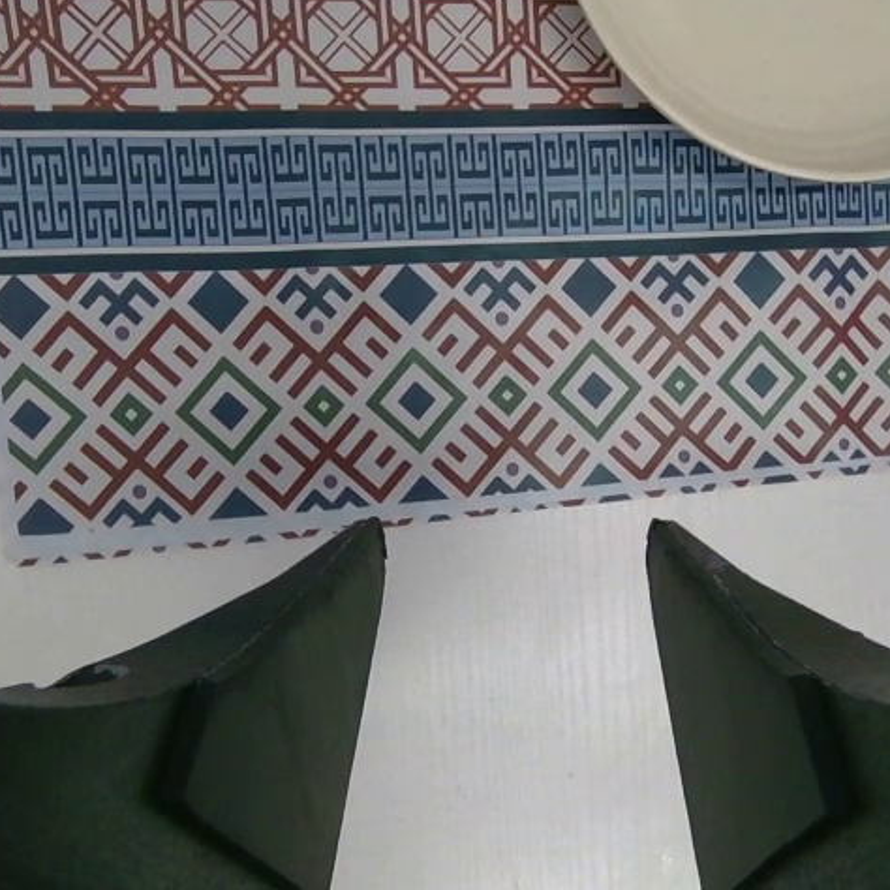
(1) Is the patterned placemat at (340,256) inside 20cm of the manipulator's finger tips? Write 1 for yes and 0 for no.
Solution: 1
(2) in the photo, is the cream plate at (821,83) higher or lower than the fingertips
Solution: higher
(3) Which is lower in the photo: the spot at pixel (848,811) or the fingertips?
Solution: the spot at pixel (848,811)
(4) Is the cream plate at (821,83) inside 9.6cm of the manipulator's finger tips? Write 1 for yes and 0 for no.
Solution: 0
